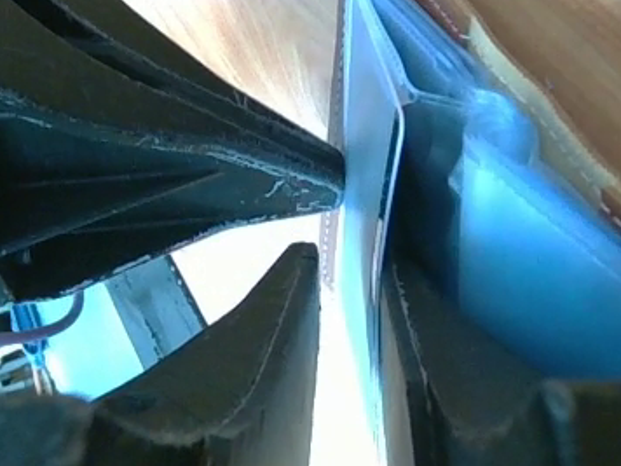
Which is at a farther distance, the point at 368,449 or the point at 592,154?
the point at 368,449

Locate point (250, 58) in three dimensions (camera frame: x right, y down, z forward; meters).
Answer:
(-0.018, -0.053, 0.224)

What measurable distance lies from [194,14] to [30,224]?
12.3 centimetres

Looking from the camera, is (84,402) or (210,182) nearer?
(84,402)

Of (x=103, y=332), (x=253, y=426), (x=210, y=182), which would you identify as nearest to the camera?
(x=253, y=426)

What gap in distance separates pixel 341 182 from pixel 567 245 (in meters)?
0.072

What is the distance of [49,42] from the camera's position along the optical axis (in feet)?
0.412

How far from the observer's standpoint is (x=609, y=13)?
10.9cm

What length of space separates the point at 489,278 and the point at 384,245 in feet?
0.083

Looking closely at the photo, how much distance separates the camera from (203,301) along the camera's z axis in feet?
1.105

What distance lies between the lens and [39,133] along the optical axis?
0.143 m

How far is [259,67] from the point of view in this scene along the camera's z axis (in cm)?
22.1

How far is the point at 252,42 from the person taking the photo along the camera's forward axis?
219 millimetres

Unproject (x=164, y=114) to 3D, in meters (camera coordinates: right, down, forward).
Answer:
(-0.027, -0.023, 0.142)

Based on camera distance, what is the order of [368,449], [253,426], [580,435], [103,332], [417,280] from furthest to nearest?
[103,332] → [368,449] → [417,280] → [253,426] → [580,435]

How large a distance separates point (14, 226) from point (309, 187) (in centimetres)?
6.3

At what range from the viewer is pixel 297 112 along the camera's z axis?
208 millimetres

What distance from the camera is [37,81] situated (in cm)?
12.0

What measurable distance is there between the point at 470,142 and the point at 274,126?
54mm

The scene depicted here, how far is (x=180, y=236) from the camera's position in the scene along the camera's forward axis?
0.178 metres

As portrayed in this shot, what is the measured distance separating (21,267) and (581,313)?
0.388 feet

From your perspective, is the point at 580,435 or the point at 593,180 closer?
the point at 580,435

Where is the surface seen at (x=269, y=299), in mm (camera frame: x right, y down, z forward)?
(-6, 9, 109)
